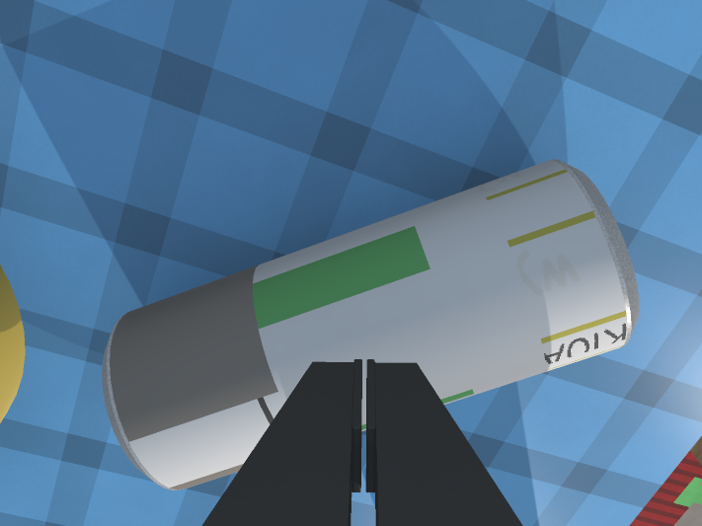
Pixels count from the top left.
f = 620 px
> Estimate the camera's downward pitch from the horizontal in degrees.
approximately 64 deg
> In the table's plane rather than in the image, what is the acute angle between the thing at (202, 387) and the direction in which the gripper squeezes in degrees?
approximately 20 deg
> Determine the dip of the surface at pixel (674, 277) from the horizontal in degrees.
approximately 0 deg
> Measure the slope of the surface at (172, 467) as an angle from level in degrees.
approximately 10 deg
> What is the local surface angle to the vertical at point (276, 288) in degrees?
approximately 20 deg
